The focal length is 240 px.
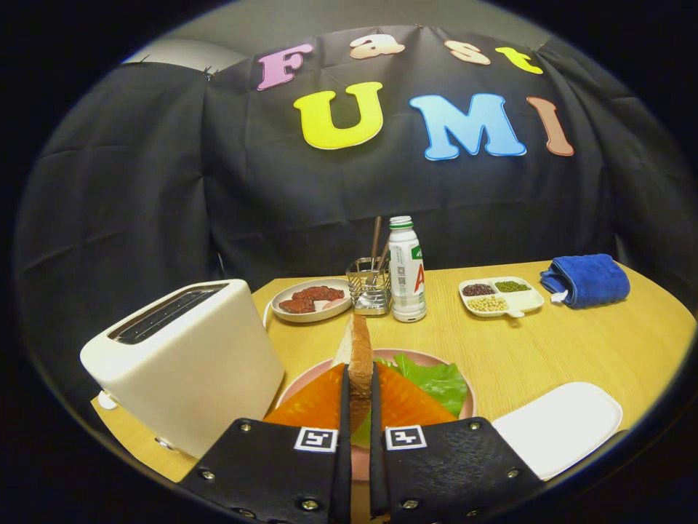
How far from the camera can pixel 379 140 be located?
643 mm

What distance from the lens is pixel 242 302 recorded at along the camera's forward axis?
232mm

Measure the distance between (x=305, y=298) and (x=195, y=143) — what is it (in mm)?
899

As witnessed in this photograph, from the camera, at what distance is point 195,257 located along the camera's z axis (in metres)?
0.804

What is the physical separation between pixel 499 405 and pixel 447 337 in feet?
0.543

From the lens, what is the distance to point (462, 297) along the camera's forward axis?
423mm

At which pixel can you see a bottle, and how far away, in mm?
(406, 269), 377 mm

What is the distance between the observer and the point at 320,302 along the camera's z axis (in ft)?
1.718

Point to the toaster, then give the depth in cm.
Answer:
(185, 360), 13.7 cm

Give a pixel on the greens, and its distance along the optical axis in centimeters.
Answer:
(435, 380), 20.4 centimeters

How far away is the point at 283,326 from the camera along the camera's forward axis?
0.452 meters

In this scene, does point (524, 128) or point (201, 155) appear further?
point (201, 155)

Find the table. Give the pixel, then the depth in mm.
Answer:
(544, 349), 229 mm

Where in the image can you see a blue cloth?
[587,279]

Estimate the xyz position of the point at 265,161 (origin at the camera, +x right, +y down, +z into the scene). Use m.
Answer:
(-0.300, -0.405, 0.736)

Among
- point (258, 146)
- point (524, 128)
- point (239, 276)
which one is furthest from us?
point (239, 276)

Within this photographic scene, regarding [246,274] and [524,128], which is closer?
[524,128]

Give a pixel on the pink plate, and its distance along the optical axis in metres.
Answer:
(464, 384), 0.186 metres

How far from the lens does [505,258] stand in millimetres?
647

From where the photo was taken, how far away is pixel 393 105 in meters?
0.597

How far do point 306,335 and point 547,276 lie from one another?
0.528 m

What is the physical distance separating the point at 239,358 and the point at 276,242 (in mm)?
656

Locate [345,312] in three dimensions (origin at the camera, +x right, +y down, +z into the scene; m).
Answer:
(-0.009, 0.119, 0.480)
